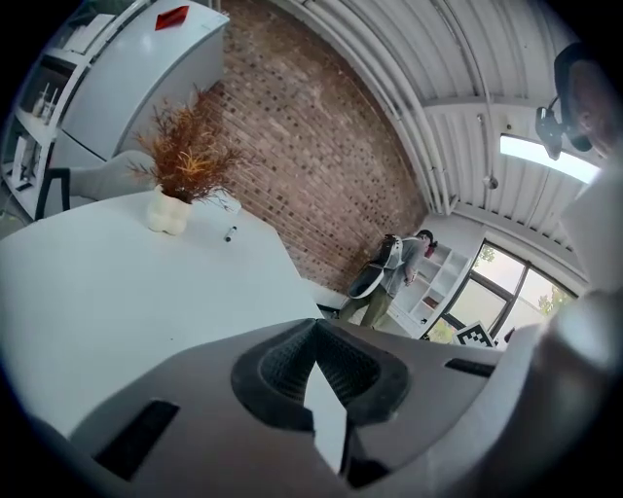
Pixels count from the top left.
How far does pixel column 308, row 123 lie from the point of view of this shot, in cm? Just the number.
107.8

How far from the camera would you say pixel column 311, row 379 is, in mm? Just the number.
188

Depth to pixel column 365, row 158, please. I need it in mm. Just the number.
1458

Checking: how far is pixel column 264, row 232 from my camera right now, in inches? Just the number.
33.2

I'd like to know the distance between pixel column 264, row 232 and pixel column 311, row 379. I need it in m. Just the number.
0.775

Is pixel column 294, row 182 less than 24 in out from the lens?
Nope.

